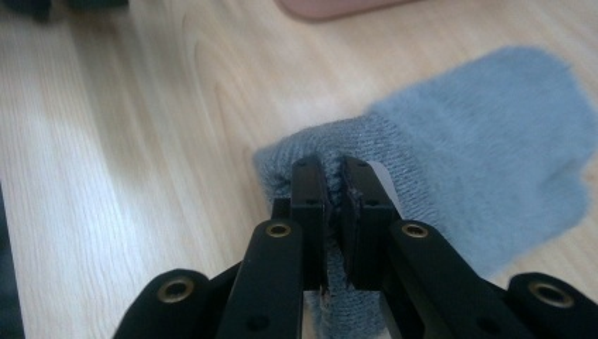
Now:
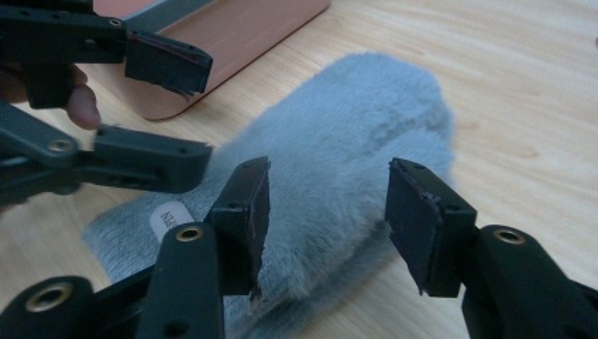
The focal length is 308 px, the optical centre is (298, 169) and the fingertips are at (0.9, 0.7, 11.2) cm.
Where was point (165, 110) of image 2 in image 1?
[310, 5]
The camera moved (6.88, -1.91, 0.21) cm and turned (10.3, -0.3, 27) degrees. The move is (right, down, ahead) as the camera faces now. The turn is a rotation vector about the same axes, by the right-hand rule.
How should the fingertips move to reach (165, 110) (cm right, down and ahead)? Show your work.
In image 1: (310, 5)
Lens distortion: small
With the camera's turn undone = (310, 5) rotated by (-10.3, 0.3, -27) degrees = (253, 80)
Parallax in x = 253 − 165 = 88 px
Pixels from centre = 253 − 298 = -45 px
Depth = (focal length × move right − pixels from centre × move ahead) ÷ parallax = (308 × 6.88 − (-45) × 0.21) ÷ 88 = (2119.04 − (-9.45)) ÷ 88 = 2128.49 ÷ 88 = 24.2 cm
Right of the camera = (x − centre x) × depth ÷ focal length = (165 − 298) × 24.2 ÷ 308 = -10.4 cm
Down from the camera = (y − centre y) × depth ÷ focal length = (110 − 169) × 24.2 ÷ 308 = -4.6 cm
Offset = (right, down, depth) − fingertips = (-10.4, -4.6, 24.2) − (0.9, 0.7, 11.2) = (-11.3, -5.3, 13.0) cm
Between the fingers? no
